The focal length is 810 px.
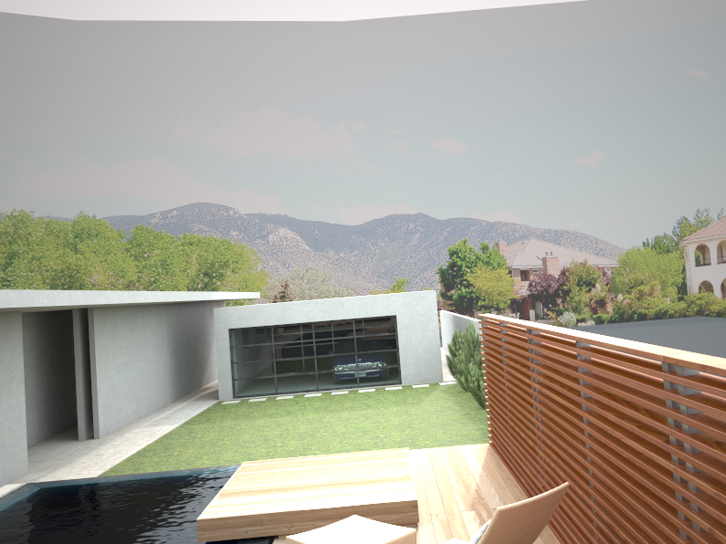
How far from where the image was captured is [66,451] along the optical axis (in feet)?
57.3

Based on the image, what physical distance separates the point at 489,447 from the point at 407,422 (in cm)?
679

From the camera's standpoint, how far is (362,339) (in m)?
24.9

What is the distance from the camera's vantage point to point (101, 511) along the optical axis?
920cm

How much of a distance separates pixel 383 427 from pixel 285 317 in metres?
8.57

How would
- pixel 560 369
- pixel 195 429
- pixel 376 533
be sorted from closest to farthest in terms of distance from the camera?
pixel 560 369 → pixel 376 533 → pixel 195 429

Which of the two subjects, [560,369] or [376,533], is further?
[376,533]

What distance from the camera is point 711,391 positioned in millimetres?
3208

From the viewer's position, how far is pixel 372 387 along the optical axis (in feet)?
81.2

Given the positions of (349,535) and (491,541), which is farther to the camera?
(349,535)

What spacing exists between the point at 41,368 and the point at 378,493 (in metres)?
14.0

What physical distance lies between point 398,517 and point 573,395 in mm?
2514

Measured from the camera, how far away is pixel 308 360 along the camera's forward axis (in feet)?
81.9

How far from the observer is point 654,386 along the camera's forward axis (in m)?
3.96

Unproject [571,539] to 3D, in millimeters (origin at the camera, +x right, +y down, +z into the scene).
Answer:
(1620, 2081, 6332)

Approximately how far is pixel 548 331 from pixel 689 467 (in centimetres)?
274

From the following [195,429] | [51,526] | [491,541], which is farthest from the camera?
[195,429]

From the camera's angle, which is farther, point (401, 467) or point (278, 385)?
point (278, 385)

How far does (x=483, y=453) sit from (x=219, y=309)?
1571cm

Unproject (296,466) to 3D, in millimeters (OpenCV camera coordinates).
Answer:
(-754, 2222, 9407)

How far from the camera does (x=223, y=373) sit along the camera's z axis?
81.5 feet

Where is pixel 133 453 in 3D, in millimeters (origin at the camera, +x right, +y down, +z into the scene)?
(-4525, 3579, 16456)

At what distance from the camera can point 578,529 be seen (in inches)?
236
